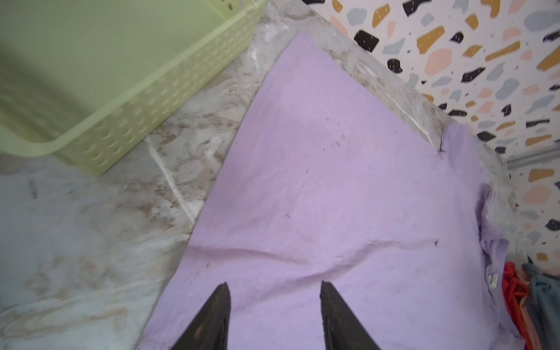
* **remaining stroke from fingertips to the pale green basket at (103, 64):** 7.2 inches.
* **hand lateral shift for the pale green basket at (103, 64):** Left 7.2 inches.
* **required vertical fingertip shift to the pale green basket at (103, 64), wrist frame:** Up 3.9 inches.
